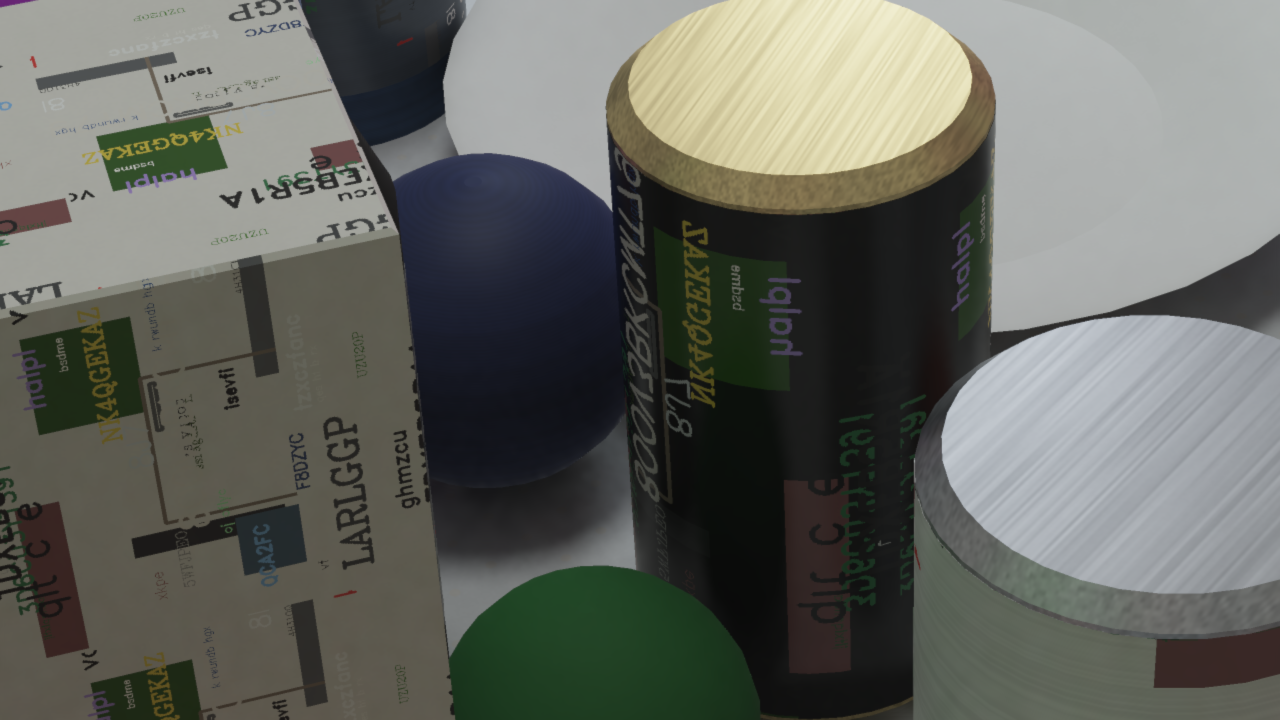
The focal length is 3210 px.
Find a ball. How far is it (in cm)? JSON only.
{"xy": [510, 317], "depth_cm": 60.8}
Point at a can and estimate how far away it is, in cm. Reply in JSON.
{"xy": [797, 320], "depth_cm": 53.1}
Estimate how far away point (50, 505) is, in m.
0.418
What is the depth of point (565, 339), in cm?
61.2
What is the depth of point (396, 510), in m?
0.436
